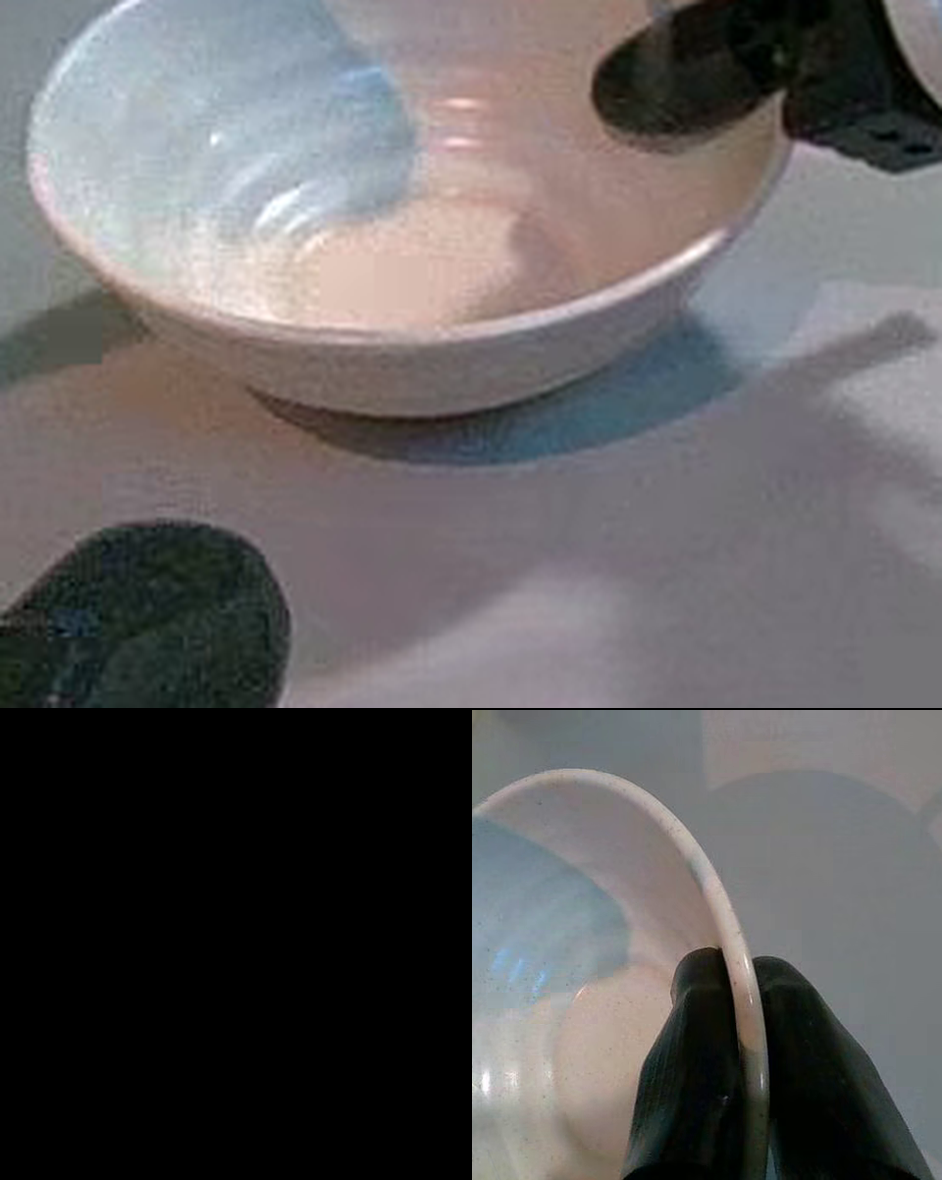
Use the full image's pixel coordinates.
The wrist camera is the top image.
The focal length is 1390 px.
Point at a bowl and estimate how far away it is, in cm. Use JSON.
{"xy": [409, 151], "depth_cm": 35.9}
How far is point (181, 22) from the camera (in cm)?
32.8
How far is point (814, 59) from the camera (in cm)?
26.4
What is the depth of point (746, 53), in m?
0.286
